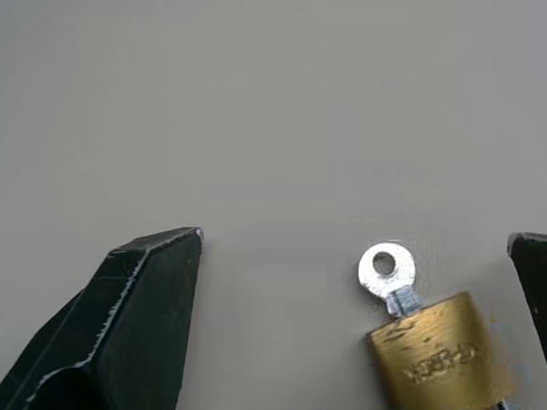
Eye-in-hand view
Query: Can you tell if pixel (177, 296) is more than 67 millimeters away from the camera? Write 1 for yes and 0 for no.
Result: 1
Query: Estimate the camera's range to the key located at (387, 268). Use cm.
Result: The key located at (387, 268) sits about 10.6 centimeters away.
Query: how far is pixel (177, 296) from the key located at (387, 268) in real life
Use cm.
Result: roughly 4.4 centimeters
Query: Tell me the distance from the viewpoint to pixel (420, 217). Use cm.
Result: Approximately 10.8 centimeters.
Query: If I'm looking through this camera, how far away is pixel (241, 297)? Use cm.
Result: I'd say 10.3 centimeters.
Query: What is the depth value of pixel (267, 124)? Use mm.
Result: It's roughly 117 millimeters from the lens.
